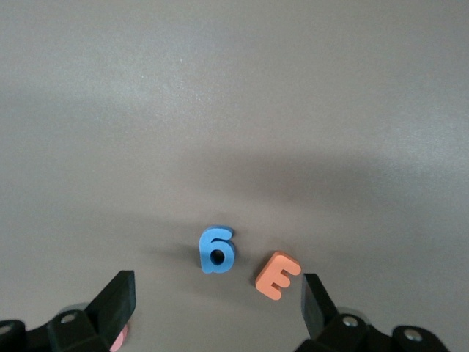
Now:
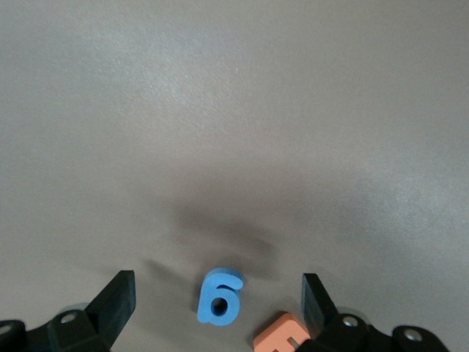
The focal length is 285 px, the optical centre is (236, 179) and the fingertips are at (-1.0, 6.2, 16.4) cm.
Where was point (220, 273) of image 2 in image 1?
[211, 229]
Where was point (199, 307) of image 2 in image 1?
[201, 261]
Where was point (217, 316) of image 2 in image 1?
[218, 265]
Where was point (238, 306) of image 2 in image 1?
[232, 253]
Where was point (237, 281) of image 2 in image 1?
[227, 233]
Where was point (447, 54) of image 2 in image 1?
out of view
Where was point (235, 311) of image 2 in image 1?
[231, 257]
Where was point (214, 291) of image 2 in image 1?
[210, 245]
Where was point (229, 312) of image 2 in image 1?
[226, 259]
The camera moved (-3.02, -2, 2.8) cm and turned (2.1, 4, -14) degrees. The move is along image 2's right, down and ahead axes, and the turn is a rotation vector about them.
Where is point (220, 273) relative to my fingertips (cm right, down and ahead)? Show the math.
In image 1: (211, 229)
Lens distortion: small
Without the rotation = (211, 229) rotated by (-2.1, -4, 14) degrees = (178, 230)
Disparity in y = 230 - 273 = -43 px
Pixels from centre = 230 - 179 = 51 px
Depth = (focal length * move down - pixels from centre * move ahead) / disparity = (285 * (-2) - 51 * 2.8) / (-43) = (-570 - 142.8) / (-43) = -712.8 / (-43) = 16.6 cm
Right of the camera = (x - centre x) * depth / focal length = (220 - 236) * 16.6 / 285 = -0.9 cm
Down from the camera = (y - centre y) * depth / focal length = (273 - 179) * 16.6 / 285 = 5.5 cm
From the fingertips = (right, down, depth) - fingertips = (-0.9, 5.5, 16.6) - (-1.0, 6.2, 16.4) = (0.1, -0.7, 0.2) cm
Would closing now pinch that exact spot? yes
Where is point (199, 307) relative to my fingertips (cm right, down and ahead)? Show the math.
In image 1: (201, 261)
Lens distortion: small
Without the rotation = (201, 261) rotated by (-2.1, -4, 14) degrees = (160, 260)
Disparity in y = 260 - 307 = -47 px
Pixels from centre = 260 - 179 = 81 px
Depth = (focal length * move down - pixels from centre * move ahead) / disparity = (285 * (-2) - 81 * 2.8) / (-47) = (-570 - 226.8) / (-47) = -796.8 / (-47) = 17.0 cm
Right of the camera = (x - centre x) * depth / focal length = (199 - 236) * 17.0 / 285 = -2.2 cm
Down from the camera = (y - centre y) * depth / focal length = (307 - 179) * 17.0 / 285 = 7.6 cm
From the fingertips = (right, down, depth) - fingertips = (-2.2, 7.6, 17.0) - (-1.0, 6.2, 16.4) = (-1.2, 1.4, 0.6) cm
Would closing now pinch that exact spot? maybe
